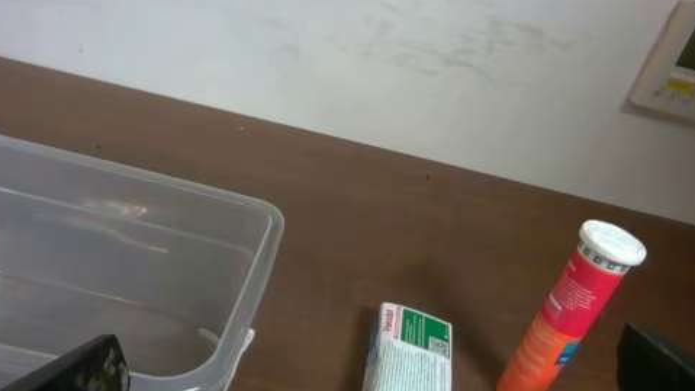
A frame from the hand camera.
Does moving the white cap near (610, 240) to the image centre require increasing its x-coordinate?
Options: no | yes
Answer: no
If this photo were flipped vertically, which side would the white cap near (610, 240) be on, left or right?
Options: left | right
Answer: right
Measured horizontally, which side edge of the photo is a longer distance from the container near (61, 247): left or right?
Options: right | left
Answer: right
